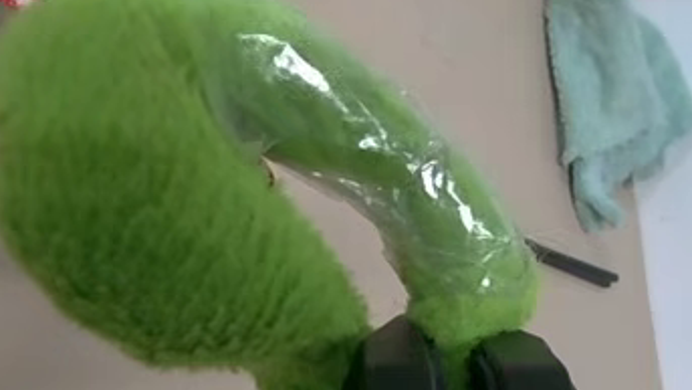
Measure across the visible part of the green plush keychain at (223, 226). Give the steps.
Actual span ≈ 4.0 cm
Opposite edges: (126, 351), (356, 59)
Span in the image = sqrt((356 - 126)^2 + (351 - 59)^2) = 372 px
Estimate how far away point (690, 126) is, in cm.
59.1
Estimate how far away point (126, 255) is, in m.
0.075
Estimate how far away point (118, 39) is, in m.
0.072
